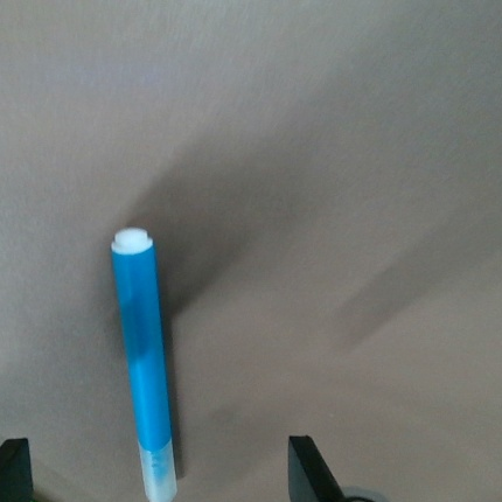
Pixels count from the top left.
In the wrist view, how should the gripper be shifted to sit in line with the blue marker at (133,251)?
0.9 cm left and 7.0 cm up.
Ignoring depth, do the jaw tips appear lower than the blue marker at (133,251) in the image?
Yes.
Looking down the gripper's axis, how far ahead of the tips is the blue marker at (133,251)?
0.6 cm.
